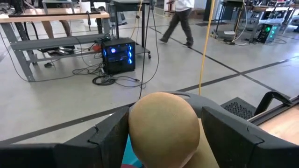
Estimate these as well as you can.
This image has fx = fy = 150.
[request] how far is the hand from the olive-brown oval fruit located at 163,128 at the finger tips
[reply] 2.3 centimeters
